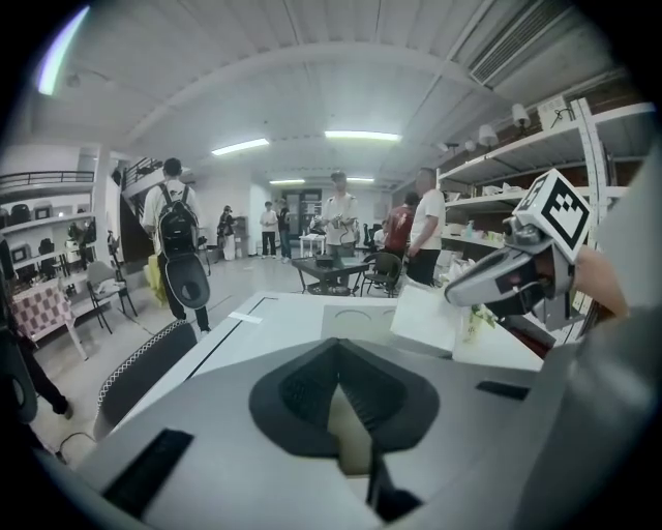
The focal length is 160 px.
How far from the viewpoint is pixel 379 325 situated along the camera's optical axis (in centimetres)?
30.8

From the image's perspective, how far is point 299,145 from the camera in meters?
2.983

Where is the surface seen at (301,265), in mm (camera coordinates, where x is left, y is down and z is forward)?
(312, 3, 1501)

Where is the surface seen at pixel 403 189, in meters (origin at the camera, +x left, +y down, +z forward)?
(-2.256, -2.421, 4.500)

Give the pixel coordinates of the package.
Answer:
(426, 318)

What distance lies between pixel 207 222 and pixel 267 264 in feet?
8.406

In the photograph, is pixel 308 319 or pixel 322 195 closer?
pixel 308 319

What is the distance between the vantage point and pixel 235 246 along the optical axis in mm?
4165

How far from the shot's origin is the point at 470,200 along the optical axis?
1306mm

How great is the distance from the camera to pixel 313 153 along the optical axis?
340.8cm

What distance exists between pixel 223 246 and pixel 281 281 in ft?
8.349

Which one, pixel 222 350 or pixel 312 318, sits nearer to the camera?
pixel 222 350

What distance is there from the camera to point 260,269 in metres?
3.410

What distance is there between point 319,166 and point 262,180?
76.97 inches

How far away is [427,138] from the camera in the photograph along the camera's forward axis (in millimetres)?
2253

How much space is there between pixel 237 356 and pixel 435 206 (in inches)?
72.20

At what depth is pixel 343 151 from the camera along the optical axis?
10.759ft

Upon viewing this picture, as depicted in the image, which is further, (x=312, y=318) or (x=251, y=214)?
(x=251, y=214)
